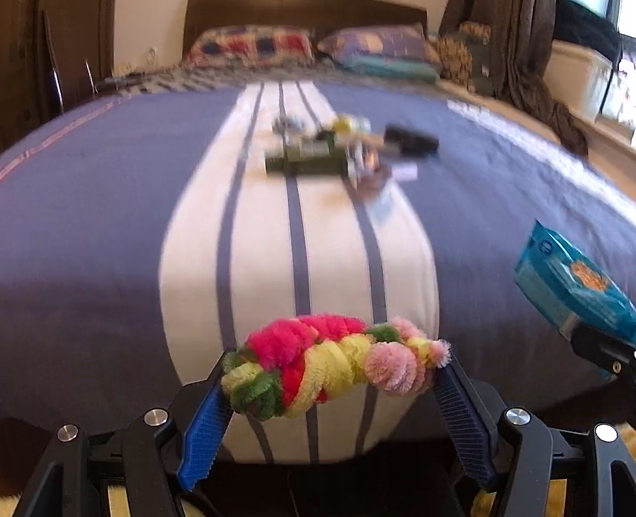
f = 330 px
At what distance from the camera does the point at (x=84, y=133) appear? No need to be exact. around 48 centimeters
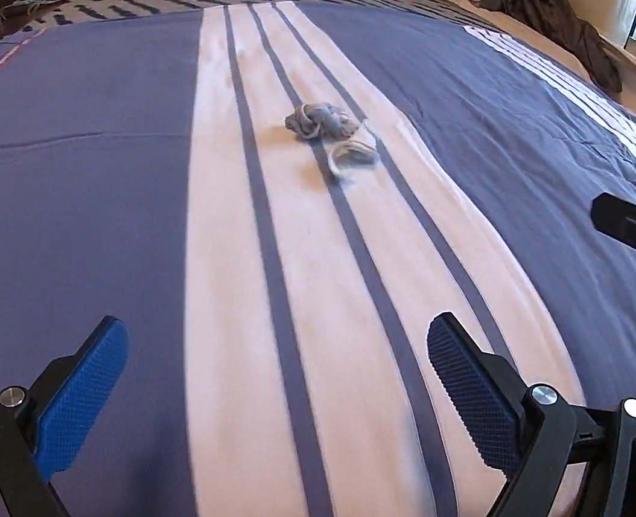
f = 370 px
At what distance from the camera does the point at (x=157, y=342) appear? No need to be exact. around 16 centimeters
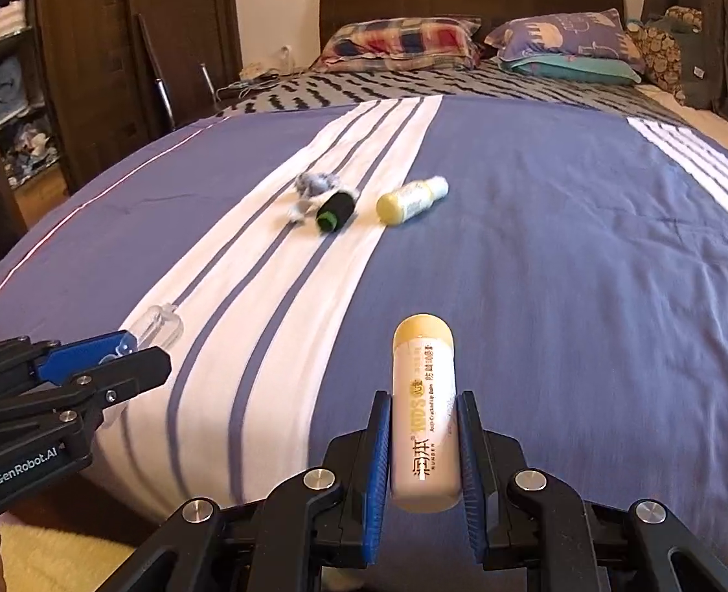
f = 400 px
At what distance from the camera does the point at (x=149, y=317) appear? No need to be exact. around 21 centimeters
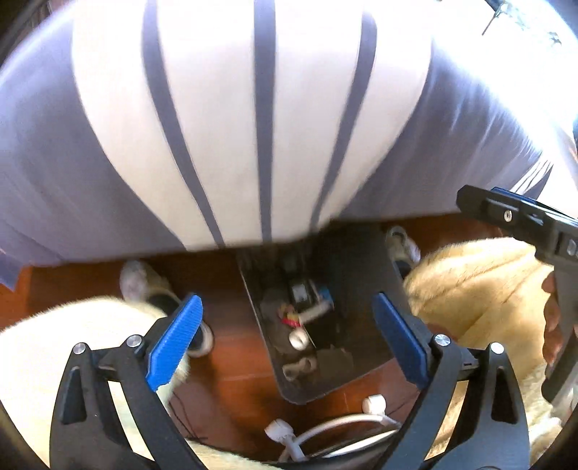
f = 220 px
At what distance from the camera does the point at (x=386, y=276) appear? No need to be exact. around 27 centimeters
